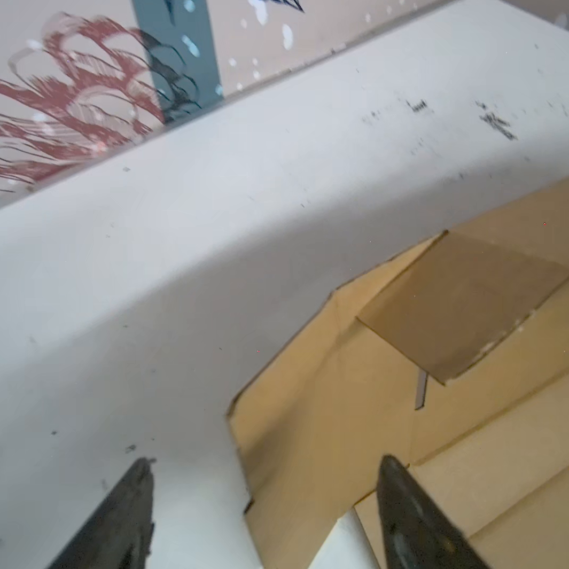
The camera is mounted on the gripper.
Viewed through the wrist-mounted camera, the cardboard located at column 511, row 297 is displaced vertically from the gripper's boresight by thirty-one millimetres up.
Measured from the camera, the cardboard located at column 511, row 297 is one hundred eight millimetres away.
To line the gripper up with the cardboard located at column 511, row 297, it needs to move seventy-five millimetres right.
